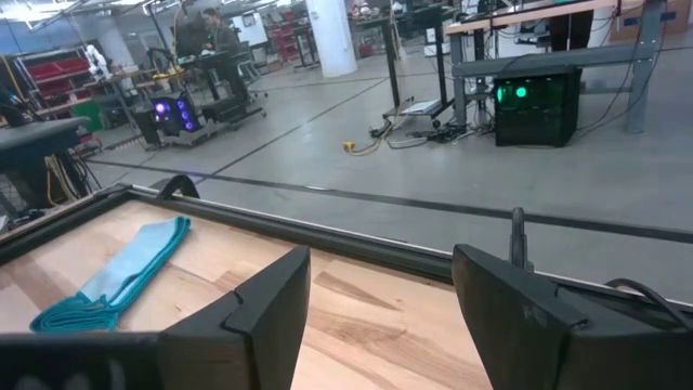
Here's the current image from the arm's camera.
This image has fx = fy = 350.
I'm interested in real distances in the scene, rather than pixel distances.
The direct distance between the spot at pixel x=583, y=107 and the spot at pixel x=613, y=250 works out to 1.75 m.
Between the spot at pixel x=323, y=168 and the spot at pixel x=329, y=371, the one lying at greater depth is the spot at pixel x=323, y=168.
Along the camera's viewing axis, the spot at pixel x=154, y=70 is 4.67 m out.
From where the picture was taken, the spot at pixel x=583, y=107 is about 2.71 m away.
